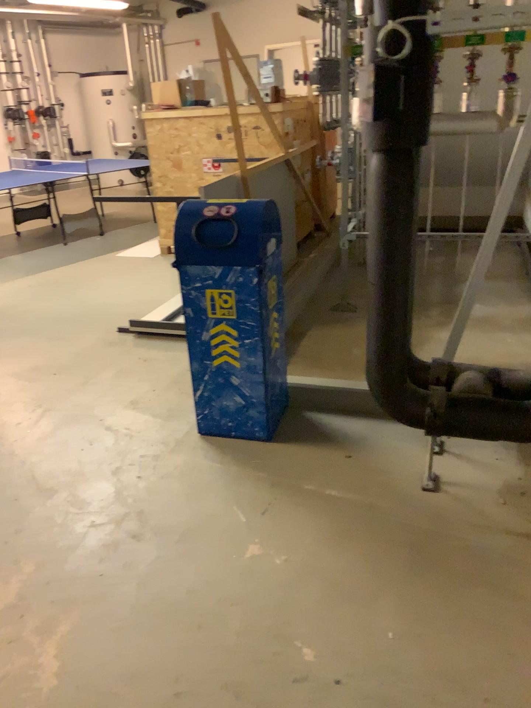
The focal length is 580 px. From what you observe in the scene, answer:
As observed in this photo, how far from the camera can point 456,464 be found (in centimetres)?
248

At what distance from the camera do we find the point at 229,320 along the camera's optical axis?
8.25 feet

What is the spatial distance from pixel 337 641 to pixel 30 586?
104 cm

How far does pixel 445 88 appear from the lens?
4.44 meters

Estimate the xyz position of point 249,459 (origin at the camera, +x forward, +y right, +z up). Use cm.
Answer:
(262, -7, -51)

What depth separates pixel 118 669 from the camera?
1.67m

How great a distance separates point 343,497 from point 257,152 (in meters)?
3.25

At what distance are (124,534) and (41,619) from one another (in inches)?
16.4

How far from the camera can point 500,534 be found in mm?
2082

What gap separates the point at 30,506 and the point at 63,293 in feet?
9.57

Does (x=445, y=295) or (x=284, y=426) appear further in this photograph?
(x=445, y=295)

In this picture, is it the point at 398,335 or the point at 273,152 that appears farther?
the point at 273,152

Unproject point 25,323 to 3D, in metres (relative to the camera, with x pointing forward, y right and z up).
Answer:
(4.36, -1.79, 0.17)

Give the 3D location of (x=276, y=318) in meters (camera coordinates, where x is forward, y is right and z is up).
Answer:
(2.75, 0.06, 0.13)

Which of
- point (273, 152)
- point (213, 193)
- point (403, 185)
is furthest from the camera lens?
point (273, 152)

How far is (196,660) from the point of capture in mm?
1683

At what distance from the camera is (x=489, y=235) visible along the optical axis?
2.73 metres

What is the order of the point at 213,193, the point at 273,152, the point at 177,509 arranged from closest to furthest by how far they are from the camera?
the point at 177,509
the point at 213,193
the point at 273,152

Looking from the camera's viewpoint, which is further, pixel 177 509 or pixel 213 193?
pixel 213 193

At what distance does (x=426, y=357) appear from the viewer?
3.49 m

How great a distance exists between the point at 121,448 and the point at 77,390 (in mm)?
739

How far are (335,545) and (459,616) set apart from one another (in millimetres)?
475

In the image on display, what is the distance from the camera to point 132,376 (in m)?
3.45
